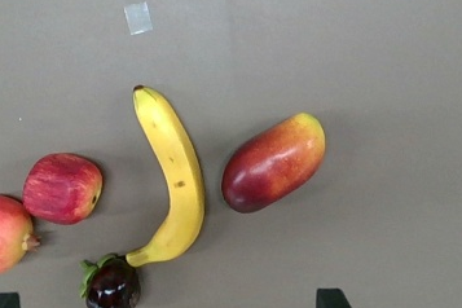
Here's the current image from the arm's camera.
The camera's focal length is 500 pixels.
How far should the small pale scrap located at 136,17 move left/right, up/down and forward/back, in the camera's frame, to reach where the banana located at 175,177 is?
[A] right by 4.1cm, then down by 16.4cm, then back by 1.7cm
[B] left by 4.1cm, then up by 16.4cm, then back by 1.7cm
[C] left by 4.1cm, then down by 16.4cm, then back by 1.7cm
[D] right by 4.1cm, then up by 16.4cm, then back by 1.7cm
[A]

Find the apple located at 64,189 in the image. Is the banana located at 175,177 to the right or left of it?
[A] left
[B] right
[B]

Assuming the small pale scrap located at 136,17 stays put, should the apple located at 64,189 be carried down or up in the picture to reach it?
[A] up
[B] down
[A]

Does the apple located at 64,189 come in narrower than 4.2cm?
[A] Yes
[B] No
[B]

